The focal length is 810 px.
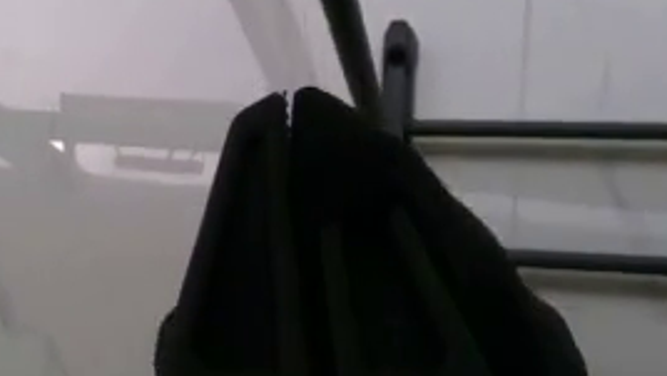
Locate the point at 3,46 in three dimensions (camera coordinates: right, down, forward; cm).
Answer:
(-44.3, -19.0, 103.3)

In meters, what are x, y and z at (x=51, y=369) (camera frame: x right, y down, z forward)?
(-0.314, 0.203, 0.880)

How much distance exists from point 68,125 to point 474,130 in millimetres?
487

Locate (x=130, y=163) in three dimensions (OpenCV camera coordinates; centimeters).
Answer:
(-24.4, -2.9, 95.4)

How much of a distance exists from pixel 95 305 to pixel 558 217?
509 mm

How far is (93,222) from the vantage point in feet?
3.061

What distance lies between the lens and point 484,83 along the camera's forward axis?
36.94 inches

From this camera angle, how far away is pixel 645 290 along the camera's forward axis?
84.5 centimetres

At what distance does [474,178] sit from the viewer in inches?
35.61

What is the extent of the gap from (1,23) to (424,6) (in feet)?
1.844

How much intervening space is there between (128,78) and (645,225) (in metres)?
0.607

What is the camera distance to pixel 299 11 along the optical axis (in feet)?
3.272

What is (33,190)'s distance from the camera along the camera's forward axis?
95.6cm

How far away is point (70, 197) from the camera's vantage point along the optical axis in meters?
0.948

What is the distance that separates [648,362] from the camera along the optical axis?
822mm

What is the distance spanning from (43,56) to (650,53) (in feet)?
2.387

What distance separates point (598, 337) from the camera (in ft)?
2.737

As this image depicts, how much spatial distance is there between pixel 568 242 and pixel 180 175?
1.403 ft
